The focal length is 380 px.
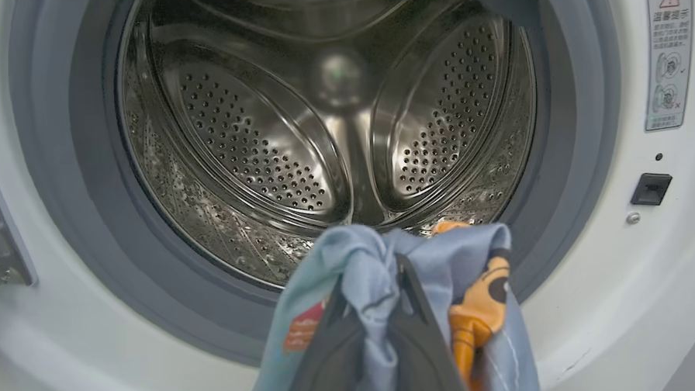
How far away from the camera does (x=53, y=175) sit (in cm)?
19.9

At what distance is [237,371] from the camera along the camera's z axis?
0.283 metres

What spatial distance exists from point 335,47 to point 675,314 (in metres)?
0.414

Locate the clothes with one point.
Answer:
(357, 253)

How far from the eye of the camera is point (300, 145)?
51.7 centimetres

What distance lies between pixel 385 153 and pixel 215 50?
9.50 inches

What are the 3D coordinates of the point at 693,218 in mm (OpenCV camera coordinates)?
(218, 15, 217)

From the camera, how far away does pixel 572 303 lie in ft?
0.866

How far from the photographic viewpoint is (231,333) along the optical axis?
0.264 m

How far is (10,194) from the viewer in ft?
0.677

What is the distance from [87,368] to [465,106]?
0.456m

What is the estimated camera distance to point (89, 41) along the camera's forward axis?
0.179m

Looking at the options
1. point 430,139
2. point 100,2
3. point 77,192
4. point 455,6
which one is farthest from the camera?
point 430,139

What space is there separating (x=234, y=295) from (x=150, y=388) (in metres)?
0.085

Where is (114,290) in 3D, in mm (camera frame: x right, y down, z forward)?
(-135, 56, 236)

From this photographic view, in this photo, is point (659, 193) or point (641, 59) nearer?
point (641, 59)

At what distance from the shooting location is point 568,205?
0.221m

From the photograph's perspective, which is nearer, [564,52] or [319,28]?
[564,52]
